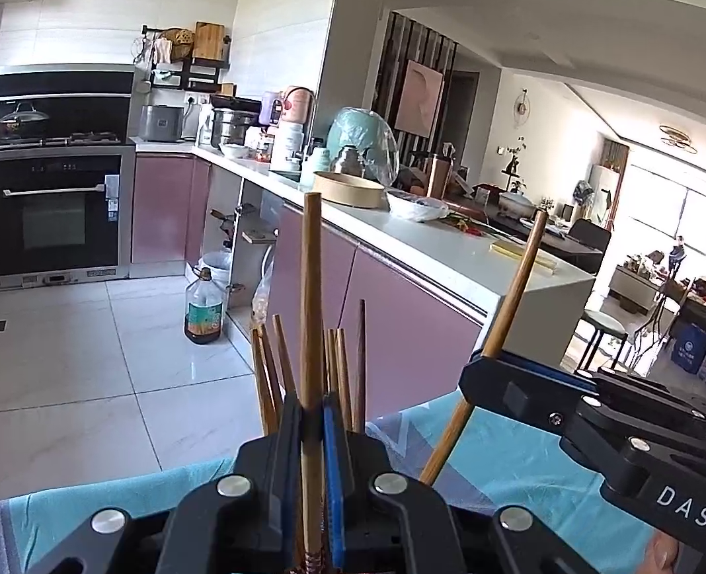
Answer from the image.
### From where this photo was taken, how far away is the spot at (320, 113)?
~6 feet

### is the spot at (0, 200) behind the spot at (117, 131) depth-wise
no

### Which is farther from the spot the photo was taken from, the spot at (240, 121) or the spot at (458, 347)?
the spot at (240, 121)

